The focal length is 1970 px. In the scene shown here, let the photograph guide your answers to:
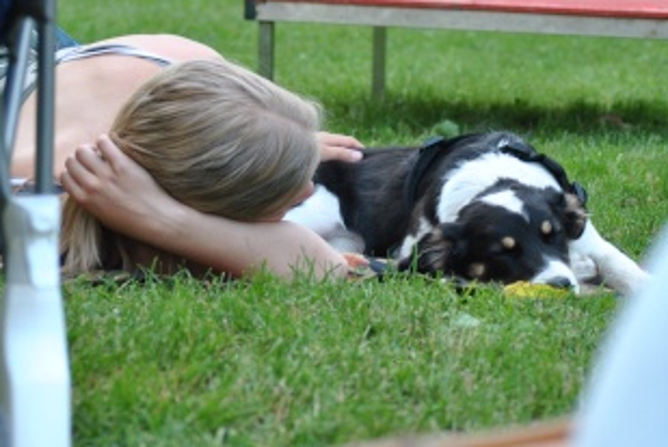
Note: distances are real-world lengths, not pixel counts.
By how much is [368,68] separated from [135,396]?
5.72 metres

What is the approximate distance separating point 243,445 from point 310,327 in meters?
0.59

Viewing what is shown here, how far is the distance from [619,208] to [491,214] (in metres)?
0.75

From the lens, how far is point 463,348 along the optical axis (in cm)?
313

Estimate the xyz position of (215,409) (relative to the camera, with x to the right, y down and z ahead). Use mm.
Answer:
(-164, 257, 2736)

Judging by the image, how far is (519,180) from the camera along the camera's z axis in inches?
168

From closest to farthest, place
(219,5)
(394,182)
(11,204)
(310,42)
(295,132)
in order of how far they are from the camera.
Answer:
(11,204)
(295,132)
(394,182)
(310,42)
(219,5)

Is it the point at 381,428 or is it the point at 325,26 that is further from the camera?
the point at 325,26

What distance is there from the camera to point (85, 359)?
2.93 metres

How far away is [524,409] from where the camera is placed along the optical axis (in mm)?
2815

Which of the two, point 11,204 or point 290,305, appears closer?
point 11,204

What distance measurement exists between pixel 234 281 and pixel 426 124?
3.15 metres

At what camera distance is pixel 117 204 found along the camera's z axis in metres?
3.72

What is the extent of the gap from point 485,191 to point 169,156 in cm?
78

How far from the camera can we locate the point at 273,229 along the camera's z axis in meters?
3.83

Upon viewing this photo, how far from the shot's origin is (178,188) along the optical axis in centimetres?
378

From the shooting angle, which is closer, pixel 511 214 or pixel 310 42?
pixel 511 214

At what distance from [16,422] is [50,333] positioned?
0.38 ft

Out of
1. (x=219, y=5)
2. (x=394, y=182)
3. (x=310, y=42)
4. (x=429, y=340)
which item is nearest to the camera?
(x=429, y=340)

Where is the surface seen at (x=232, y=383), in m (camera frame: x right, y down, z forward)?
(-0.15, 0.23, 2.86)

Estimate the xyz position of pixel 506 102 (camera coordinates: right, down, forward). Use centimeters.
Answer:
(65, -45, 736)

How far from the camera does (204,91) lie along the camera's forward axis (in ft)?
12.5

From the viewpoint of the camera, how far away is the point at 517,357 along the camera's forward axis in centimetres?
308
